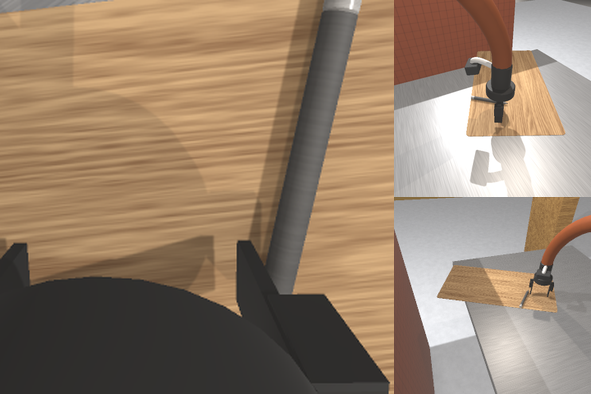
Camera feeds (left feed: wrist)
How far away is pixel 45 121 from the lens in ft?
0.469

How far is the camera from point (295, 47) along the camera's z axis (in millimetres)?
144

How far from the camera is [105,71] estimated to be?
14.0 centimetres

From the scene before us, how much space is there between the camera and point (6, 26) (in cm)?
13.3

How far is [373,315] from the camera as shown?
0.574 ft
